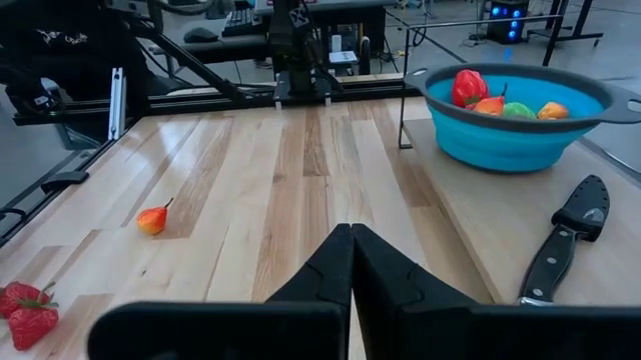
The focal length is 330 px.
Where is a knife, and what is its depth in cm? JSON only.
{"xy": [579, 218], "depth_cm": 28.1}
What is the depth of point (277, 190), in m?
0.452
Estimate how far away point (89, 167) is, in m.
0.542
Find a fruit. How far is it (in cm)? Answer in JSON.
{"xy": [553, 111], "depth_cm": 36.7}
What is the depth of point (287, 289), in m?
0.064
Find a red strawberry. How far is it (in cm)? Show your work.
Location: (34, 318)
Opposite edges: (25, 300), (44, 334)
Span in the image = √((44 − 25)² + (334 − 300)²) = 39 px
Actual span ≈ 3.5 cm
Depth = focal length × actual span ÷ span in the image = 330 × 3.5 ÷ 39 = 29.6 cm
